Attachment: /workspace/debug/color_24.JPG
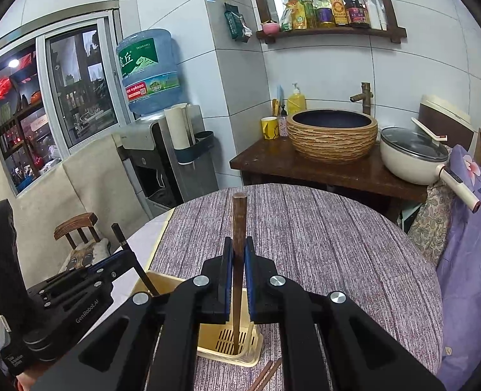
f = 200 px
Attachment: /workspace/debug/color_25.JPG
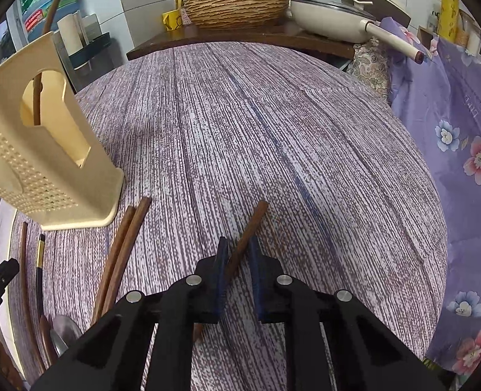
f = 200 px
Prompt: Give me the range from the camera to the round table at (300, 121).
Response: Around 19.0 cm

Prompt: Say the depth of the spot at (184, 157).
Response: Around 17.3 cm

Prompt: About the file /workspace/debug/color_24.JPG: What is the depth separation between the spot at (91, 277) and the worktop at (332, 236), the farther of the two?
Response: Around 27.6 cm

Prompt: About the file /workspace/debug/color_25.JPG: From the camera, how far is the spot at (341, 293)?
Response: Around 6.4 cm

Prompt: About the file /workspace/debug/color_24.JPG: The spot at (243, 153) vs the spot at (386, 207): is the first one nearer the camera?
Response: No

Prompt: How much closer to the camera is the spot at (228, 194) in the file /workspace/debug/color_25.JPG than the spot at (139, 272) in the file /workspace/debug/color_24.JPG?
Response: 3.1 cm

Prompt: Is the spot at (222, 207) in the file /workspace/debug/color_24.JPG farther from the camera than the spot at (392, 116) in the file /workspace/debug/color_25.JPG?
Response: Yes

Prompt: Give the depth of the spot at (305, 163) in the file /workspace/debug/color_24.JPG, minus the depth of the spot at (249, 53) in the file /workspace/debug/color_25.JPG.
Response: 38.1 cm

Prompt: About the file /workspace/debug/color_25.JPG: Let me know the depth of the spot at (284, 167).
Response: Around 16.1 cm

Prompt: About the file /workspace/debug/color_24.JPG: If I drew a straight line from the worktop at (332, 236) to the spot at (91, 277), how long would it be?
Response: Around 42.9 cm

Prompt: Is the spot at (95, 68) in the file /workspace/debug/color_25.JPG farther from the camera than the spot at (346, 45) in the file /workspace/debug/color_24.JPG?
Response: No

